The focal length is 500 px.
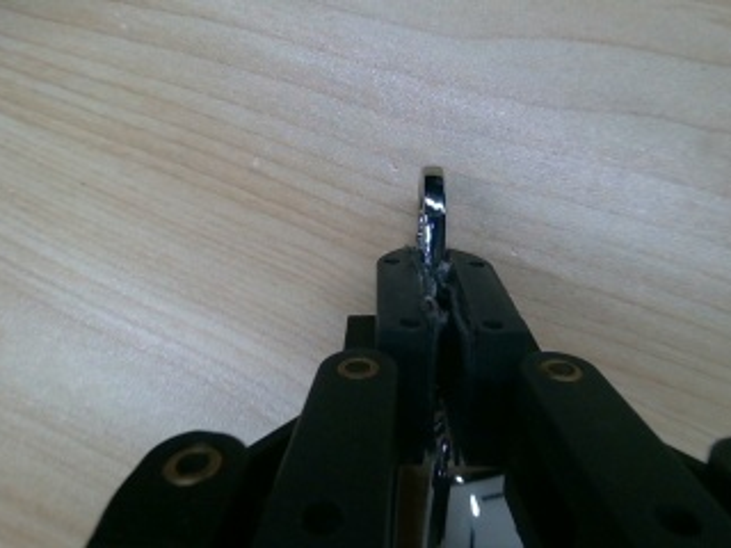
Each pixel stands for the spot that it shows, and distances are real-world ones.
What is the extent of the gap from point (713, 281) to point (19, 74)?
17.3 cm

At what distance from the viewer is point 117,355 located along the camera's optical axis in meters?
0.119

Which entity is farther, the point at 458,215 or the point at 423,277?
the point at 458,215

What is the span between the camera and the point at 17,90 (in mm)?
125

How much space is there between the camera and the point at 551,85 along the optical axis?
0.114 m

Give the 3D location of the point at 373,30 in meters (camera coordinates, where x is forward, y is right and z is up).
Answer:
(0.118, 0.002, 0.058)

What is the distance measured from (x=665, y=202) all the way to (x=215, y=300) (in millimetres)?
107

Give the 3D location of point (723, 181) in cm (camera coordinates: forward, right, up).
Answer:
(11.0, 8.3, 2.2)

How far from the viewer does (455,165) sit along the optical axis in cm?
11.5

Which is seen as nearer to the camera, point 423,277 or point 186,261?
point 423,277

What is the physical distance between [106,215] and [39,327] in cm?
3.1

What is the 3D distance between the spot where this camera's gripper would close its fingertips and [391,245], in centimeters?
1.6

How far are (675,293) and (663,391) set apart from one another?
0.074 feet

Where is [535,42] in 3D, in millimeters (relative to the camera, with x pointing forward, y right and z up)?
(115, 40, 55)

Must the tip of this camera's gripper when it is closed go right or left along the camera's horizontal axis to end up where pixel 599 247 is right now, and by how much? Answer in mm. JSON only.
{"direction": "right", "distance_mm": 39}

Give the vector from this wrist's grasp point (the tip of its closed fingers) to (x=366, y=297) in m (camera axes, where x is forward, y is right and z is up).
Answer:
(0.003, -0.014, 0.001)

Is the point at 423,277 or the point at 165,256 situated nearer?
the point at 423,277

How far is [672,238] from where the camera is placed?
110 mm

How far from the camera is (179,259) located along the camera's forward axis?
0.390ft

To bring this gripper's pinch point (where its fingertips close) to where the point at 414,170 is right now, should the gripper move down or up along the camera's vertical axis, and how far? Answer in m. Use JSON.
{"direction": "up", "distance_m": 0.031}

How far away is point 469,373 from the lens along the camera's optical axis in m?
0.077

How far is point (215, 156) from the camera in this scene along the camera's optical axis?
120 mm

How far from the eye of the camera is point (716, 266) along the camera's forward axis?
11.0 centimetres

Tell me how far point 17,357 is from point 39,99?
62 millimetres

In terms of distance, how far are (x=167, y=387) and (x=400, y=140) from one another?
79mm
